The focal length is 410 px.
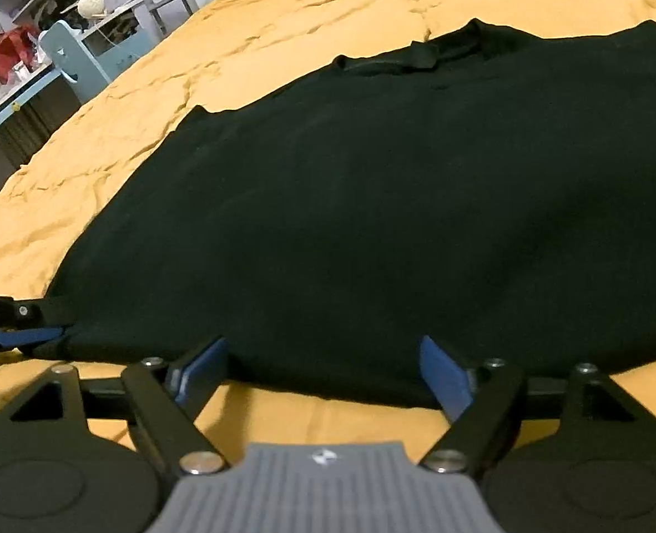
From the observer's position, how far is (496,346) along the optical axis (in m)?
0.16

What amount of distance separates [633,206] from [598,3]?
406mm

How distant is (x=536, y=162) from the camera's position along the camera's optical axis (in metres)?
0.20

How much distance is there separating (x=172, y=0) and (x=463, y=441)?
81.02 inches

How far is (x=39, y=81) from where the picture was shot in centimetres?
167.7

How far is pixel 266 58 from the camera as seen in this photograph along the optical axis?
56.8cm

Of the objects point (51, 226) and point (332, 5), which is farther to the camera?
point (332, 5)

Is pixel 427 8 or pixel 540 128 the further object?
pixel 427 8

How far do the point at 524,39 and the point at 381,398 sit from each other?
1.168ft

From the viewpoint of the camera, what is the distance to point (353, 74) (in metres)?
0.38

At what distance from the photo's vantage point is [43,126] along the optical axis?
2.27 metres

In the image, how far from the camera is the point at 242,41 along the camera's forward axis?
0.77 meters

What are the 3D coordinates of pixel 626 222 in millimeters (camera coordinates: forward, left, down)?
(161, -142, -19)

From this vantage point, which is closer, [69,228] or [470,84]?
[470,84]

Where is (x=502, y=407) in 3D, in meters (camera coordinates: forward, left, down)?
(0.076, -0.035, 0.029)

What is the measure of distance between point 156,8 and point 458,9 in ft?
5.47

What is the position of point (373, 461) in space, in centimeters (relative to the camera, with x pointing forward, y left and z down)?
(6.3, -0.7, 3.2)

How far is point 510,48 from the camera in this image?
1.069 ft

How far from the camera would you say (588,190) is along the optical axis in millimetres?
177

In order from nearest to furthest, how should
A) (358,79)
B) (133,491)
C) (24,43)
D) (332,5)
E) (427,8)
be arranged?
(133,491), (358,79), (427,8), (332,5), (24,43)

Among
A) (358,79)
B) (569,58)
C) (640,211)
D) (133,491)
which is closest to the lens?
(133,491)

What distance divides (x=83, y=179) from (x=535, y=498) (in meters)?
0.57

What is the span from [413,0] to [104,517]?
0.74 meters
